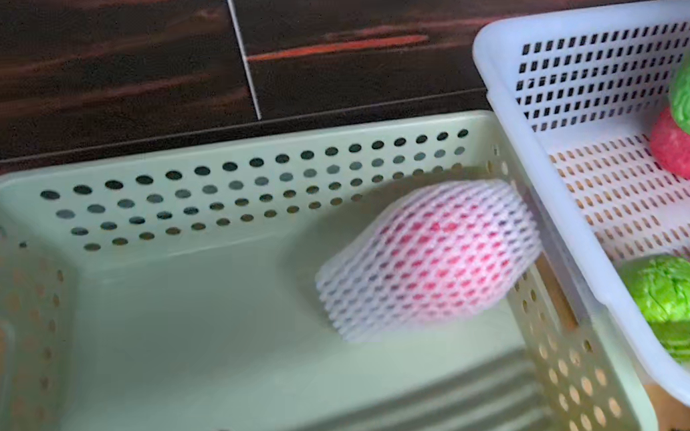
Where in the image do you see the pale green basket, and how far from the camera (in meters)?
[199, 154], 0.270 meters

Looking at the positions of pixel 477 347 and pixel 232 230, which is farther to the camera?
pixel 232 230

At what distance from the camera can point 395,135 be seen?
285 mm

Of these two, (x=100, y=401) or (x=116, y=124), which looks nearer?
(x=100, y=401)

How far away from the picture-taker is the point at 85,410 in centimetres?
28.2

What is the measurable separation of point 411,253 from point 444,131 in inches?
3.45

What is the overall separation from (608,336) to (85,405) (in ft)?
0.921

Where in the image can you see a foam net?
(506, 213)

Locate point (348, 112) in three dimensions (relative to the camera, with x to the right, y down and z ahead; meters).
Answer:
(0.007, -0.073, 0.348)

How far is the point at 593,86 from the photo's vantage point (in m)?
0.348

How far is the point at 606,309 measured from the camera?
0.211m

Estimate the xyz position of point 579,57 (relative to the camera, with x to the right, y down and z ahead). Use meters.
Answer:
(0.189, -0.119, 0.328)

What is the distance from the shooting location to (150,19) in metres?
0.265

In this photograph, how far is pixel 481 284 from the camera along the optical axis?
24.8 centimetres

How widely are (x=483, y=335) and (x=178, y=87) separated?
243 millimetres

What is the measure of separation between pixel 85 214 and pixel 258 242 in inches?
3.77

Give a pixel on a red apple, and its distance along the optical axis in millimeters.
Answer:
[685, 152], 320 millimeters

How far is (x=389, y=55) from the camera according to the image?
0.311 meters

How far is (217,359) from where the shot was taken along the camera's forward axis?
0.292m

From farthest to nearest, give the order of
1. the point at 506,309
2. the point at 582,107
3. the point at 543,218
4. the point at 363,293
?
the point at 582,107
the point at 506,309
the point at 363,293
the point at 543,218
